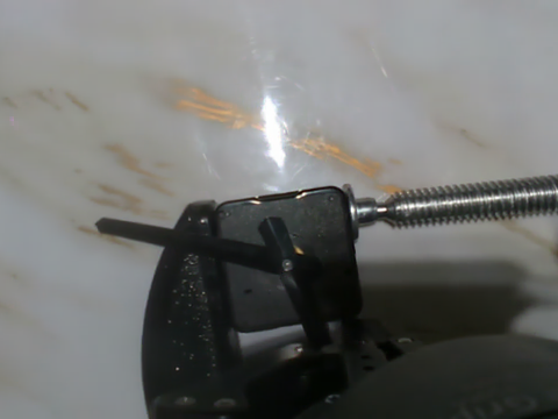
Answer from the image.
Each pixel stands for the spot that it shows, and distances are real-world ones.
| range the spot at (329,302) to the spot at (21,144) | 15.8 centimetres |
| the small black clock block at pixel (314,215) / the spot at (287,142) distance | 4.3 centimetres |
